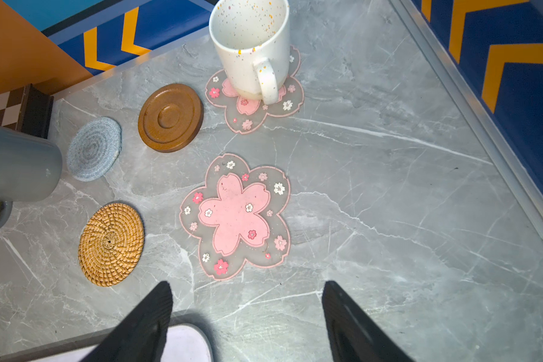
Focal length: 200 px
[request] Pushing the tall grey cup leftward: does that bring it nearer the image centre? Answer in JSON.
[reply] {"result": "no"}
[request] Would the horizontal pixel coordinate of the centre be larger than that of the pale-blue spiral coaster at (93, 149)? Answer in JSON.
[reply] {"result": "yes"}
